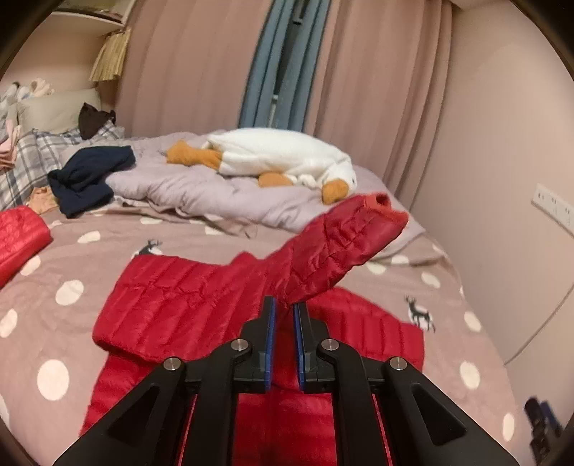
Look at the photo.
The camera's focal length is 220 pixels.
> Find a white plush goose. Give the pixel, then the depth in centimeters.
(283, 154), 66.6 cm
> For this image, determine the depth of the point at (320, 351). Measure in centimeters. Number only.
7.4
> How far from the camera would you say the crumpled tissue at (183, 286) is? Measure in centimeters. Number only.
not visible
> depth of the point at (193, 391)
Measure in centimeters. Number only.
6.1
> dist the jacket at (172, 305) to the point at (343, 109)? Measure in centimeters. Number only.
125.2
